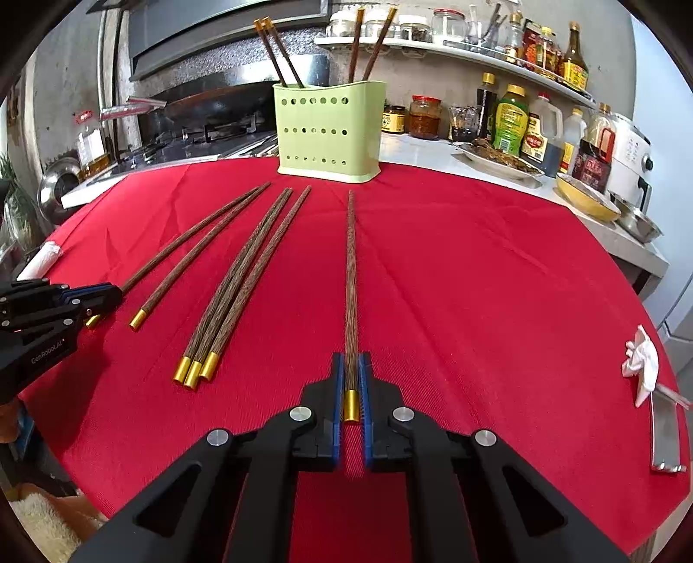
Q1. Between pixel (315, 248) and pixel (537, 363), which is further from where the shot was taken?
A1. Given pixel (537, 363) and pixel (315, 248), the farther one from the lens is pixel (315, 248).

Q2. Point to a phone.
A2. I can't see the phone here.

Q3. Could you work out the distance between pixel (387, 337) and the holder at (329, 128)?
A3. Pixel (387, 337) and the holder at (329, 128) sit about 26.9 cm from each other.

